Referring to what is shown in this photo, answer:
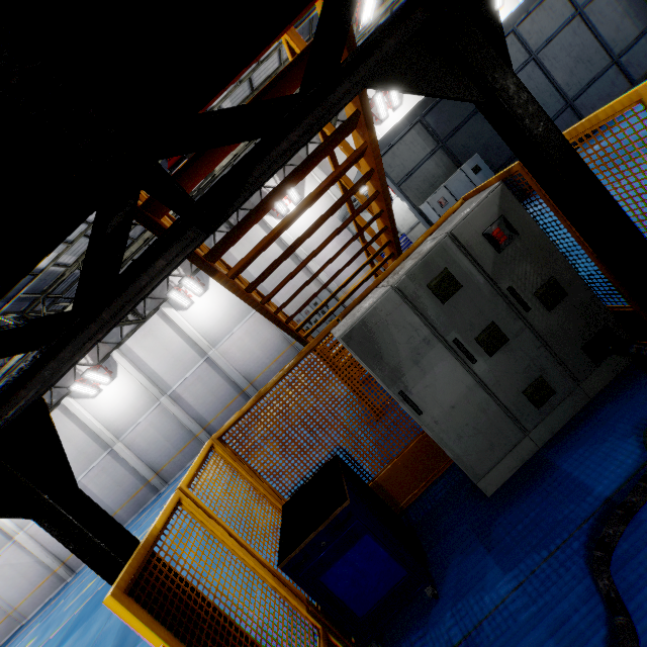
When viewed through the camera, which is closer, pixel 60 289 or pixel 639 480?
pixel 639 480

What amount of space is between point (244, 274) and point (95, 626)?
50.9 feet

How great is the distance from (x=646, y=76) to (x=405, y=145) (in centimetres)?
822

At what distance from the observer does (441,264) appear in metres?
2.95

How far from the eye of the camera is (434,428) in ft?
10.1

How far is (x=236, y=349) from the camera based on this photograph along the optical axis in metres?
19.7

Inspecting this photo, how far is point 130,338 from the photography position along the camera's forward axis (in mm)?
19203

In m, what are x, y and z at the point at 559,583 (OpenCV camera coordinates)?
(1.66, 1.83, 2.27)

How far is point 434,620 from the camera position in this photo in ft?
8.83

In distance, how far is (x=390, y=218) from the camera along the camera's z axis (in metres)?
4.42

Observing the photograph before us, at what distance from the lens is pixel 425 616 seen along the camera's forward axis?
2.77 metres

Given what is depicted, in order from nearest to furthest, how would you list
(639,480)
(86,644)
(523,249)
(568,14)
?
(639,480) → (523,249) → (86,644) → (568,14)

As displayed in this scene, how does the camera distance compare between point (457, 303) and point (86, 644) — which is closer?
point (457, 303)

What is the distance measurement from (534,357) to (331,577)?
269 centimetres

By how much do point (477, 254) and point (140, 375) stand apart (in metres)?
20.7

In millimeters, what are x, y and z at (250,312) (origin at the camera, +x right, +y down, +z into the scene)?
(-4439, -643, 19594)

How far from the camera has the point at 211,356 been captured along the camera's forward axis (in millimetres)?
19391

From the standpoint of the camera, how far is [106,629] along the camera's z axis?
27.3 ft

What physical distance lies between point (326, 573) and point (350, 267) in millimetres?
18069

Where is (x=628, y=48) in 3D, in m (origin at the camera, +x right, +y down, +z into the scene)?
(9.74, -8.80, 10.34)

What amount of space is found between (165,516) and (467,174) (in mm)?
10800

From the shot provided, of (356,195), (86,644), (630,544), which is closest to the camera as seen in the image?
(630,544)

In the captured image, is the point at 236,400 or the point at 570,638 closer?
the point at 570,638
